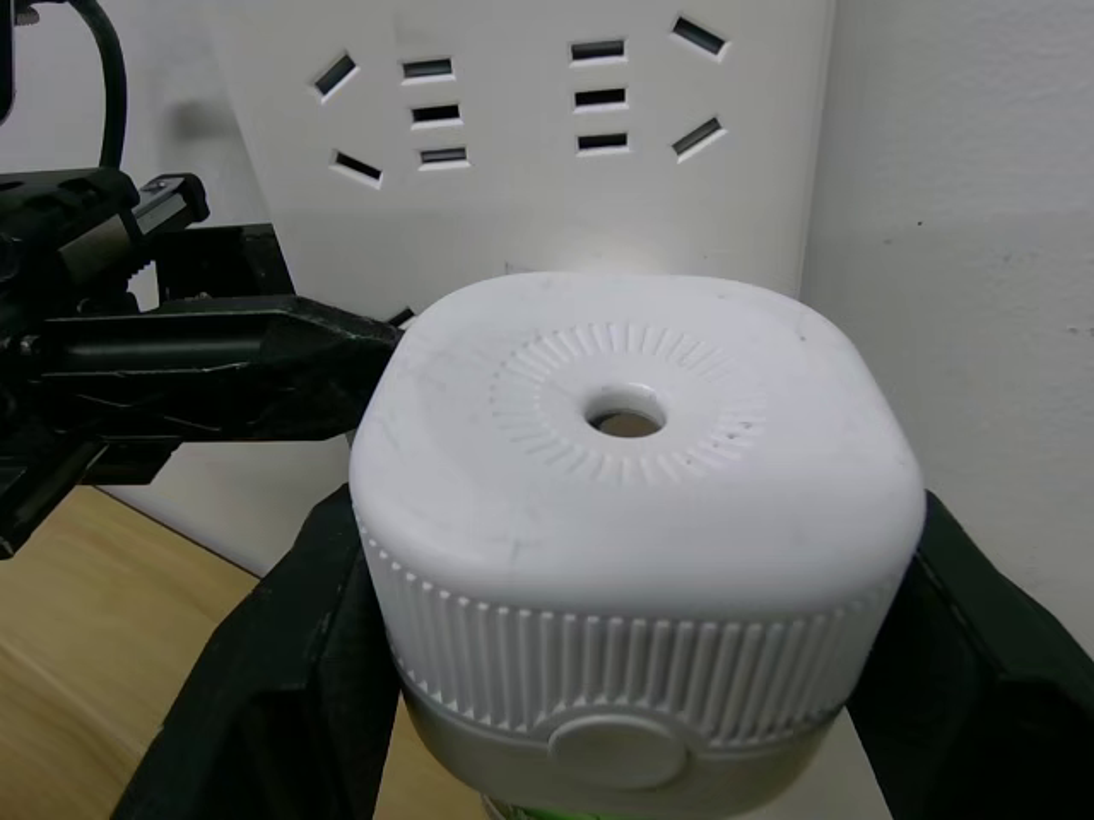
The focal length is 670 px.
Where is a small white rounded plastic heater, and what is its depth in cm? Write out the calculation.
Location: (640, 487)
Edges: (363, 539), (909, 554)
Span in pixels = sqrt((909 - 363)**2 + (554 - 539)**2) = 546 px
Physical span ~ 5.0 cm
Distance from the camera = focal length * physical span / span in pixels = 670 * 5.0 / 546 = 6.1 cm
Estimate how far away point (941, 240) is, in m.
0.119
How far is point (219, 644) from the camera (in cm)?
6.1
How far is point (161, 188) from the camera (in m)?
0.158
